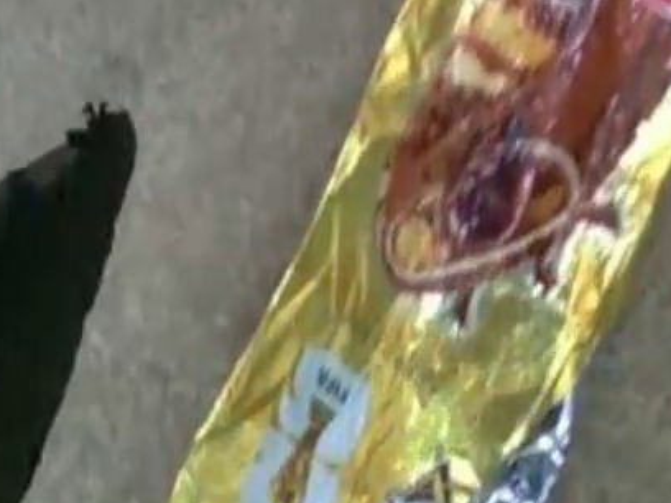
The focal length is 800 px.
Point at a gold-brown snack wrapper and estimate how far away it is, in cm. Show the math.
Location: (530, 110)
Edge pixels: (379, 60), (660, 188)
Size in pixels = sqrt((660 - 379)^2 + (188 - 60)^2) = 309 px
Actual size: about 6.8 cm
Depth = focal length * actual size / size in pixels = 800 * 6.8 / 309 = 17.6 cm
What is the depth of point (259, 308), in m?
0.19
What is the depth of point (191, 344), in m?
0.19
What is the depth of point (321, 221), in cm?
18.0
